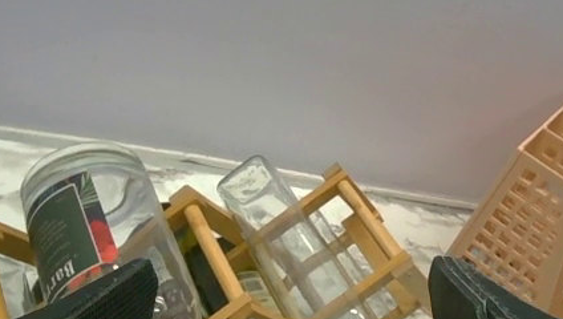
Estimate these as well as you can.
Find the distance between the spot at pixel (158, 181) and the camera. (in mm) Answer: 817
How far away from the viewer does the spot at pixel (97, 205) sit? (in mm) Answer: 380
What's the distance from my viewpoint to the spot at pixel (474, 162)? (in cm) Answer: 93.1
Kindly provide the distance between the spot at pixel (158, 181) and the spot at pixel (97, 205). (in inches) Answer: 17.3
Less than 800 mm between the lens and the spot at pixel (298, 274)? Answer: yes
